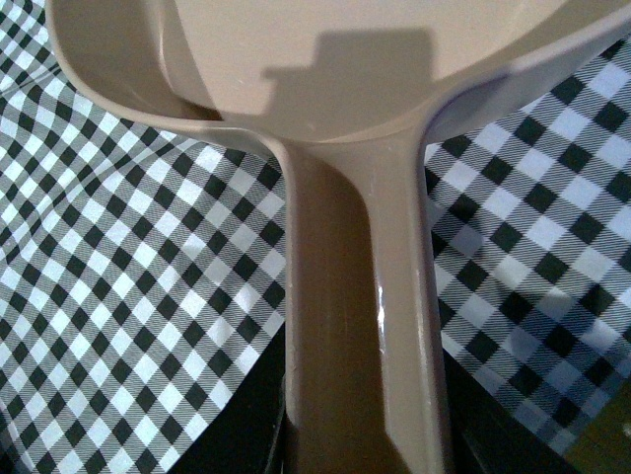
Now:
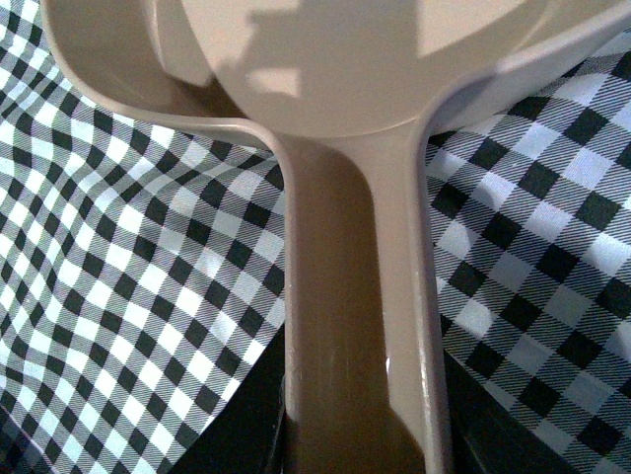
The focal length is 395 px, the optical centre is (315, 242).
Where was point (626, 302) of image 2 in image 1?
[476, 279]
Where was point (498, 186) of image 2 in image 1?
hidden
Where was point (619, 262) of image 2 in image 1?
[474, 247]
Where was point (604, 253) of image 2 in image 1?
[464, 240]
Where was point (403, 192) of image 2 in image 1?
moved
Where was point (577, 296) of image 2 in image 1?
[442, 272]
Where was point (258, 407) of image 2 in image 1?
on the gripper
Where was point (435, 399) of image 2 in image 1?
on the gripper
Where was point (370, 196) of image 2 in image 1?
moved
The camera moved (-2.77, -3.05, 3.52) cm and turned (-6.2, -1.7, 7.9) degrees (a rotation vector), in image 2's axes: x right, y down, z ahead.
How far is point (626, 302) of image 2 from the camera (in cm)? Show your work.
Same point in image 1: (476, 279)
Lens distortion: small
Corrected for the turn = (476, 279) rotated by (6.2, 1.7, -7.9) degrees = (490, 213)
Parallax in x = 490 - 626 = -136 px
Pixels from centre = 490 - 315 = 175 px
Depth = (focal length * move right - pixels from centre * move ahead) / parallax = (395 * (-2.77) - 175 * 3.52) / (-136) = (-1094.15 - 616) / (-136) = -1710.15 / (-136) = 12.6 cm
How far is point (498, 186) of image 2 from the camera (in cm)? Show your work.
Same point in image 1: hidden, so can't triangulate
Depth ~ 13.5 cm
